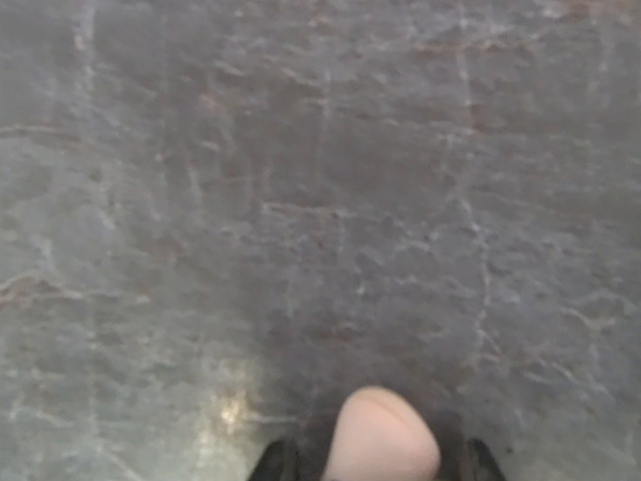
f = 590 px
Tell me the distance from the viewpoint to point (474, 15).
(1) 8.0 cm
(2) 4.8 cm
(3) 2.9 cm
(1)
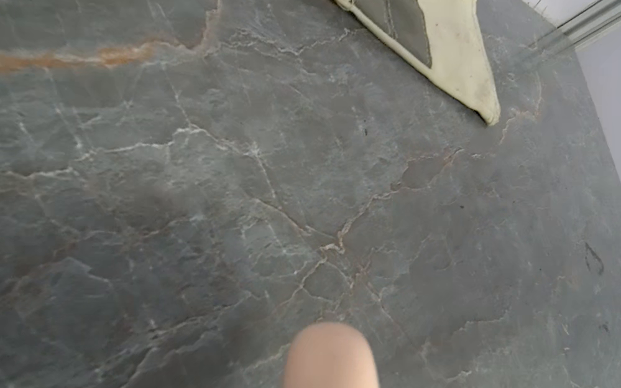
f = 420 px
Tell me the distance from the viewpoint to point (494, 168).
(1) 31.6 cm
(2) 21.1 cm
(1)
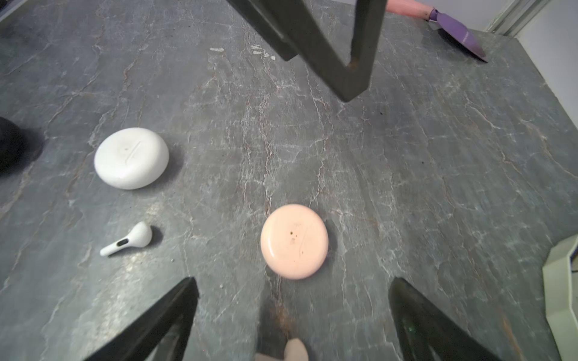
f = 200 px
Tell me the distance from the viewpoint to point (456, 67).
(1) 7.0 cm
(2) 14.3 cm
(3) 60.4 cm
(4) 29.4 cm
(4)
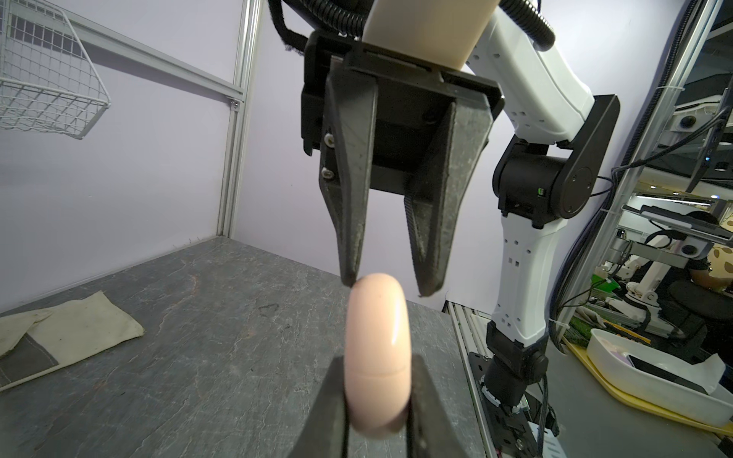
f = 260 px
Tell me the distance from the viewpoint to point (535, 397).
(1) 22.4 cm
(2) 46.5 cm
(2)
